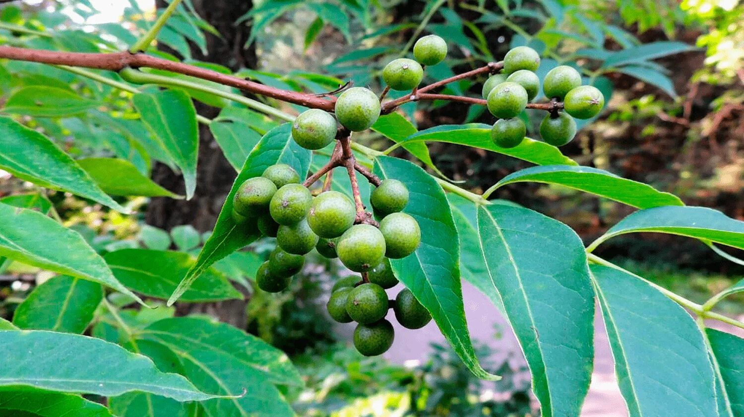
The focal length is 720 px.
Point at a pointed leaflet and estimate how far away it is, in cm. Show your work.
Pixel: (434, 257)
Opposite edges: (404, 161), (475, 375)
Size in pixels = √((475 − 404)² + (375 − 161)²) = 225 px
Physical size ≈ 5.6 cm
Depth = focal length × physical size ÷ size in pixels = 720 × 5.6 ÷ 225 = 17.9 cm
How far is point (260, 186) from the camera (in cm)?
17.1
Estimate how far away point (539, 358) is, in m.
0.158
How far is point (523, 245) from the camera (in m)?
0.180
